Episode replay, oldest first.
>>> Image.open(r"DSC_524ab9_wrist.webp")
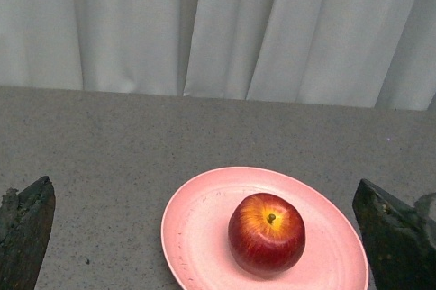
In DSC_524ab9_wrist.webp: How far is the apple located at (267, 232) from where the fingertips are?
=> 27.6 centimetres.
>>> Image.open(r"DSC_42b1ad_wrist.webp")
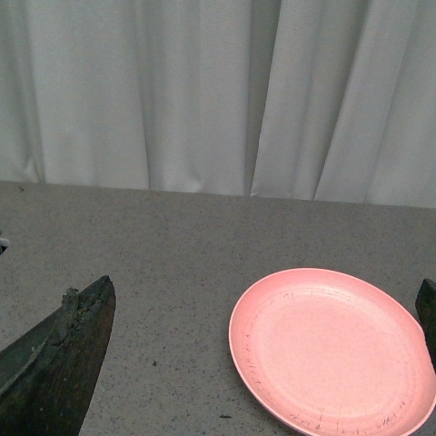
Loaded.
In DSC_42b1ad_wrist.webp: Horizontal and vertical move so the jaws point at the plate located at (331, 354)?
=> 10.5 centimetres to the right, 26.3 centimetres down.
